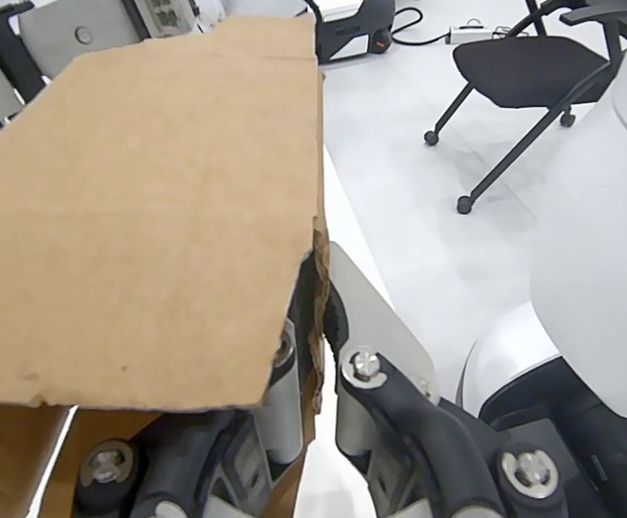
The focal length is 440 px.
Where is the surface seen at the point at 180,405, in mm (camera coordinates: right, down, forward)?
(-19, 21, 62)

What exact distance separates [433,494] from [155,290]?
0.054 meters

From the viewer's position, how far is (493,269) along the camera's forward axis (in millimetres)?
1310

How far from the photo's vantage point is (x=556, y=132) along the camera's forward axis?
180.3cm

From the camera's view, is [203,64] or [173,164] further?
[203,64]

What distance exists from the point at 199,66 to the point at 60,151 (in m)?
0.050

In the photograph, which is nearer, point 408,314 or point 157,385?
point 157,385

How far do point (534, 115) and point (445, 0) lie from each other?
1699mm

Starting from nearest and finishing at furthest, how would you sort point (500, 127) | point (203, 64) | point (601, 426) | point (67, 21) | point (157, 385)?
point (157, 385)
point (203, 64)
point (67, 21)
point (601, 426)
point (500, 127)

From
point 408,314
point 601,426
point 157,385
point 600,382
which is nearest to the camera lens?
point 157,385

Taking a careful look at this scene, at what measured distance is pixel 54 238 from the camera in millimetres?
76

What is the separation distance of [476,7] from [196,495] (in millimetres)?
3578

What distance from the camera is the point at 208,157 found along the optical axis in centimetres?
9.2

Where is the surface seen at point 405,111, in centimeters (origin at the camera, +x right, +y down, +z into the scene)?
(43.1, -68.7, 202.3)

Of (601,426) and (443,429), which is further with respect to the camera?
(601,426)

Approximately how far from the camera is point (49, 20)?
20.9cm

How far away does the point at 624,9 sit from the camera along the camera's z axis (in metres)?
1.035

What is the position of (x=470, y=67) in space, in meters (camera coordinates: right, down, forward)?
(0.501, -0.612, 1.367)

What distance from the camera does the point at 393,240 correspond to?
1.431 m

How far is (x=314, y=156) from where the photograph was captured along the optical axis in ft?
0.303

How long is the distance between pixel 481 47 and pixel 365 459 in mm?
1667

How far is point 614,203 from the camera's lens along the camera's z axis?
0.258m

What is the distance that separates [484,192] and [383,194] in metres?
0.360
